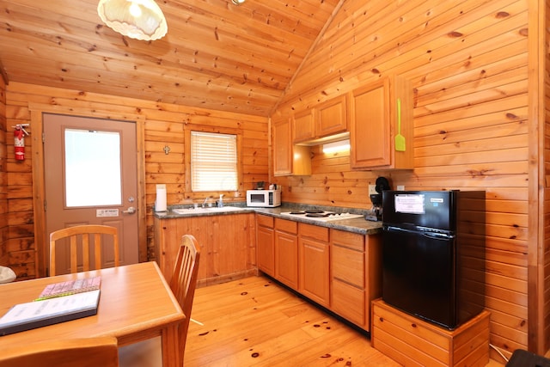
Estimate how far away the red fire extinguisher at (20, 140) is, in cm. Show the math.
Opposite edges: (21, 123), (20, 161)
Physical span: about 38.8 cm
Apparent span = sqrt((21 - 20)^2 + (161 - 123)^2) = 38 px
Focal length: about 270 px
Depth = focal length * physical span / apparent span = 270 * 38.8 / 38 = 275.7 cm
